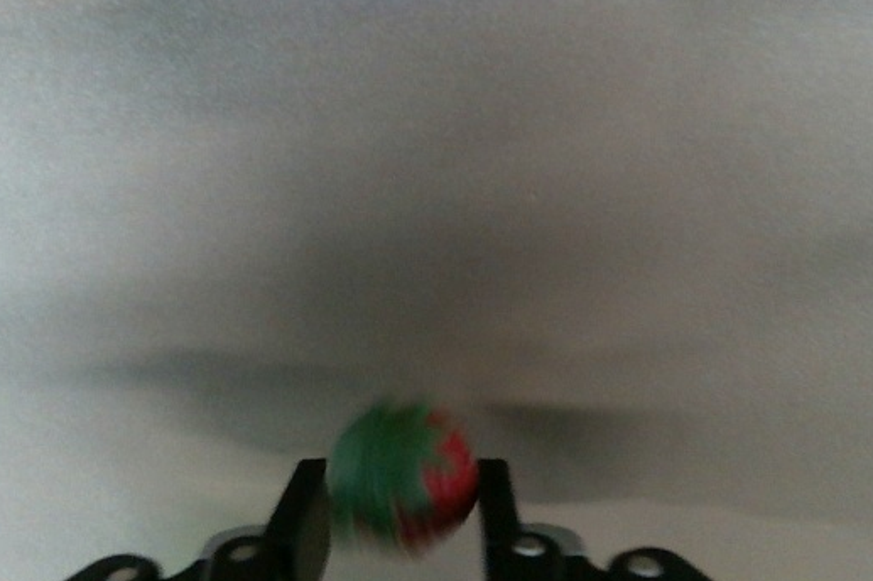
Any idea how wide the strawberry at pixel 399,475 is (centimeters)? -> ~3 centimeters
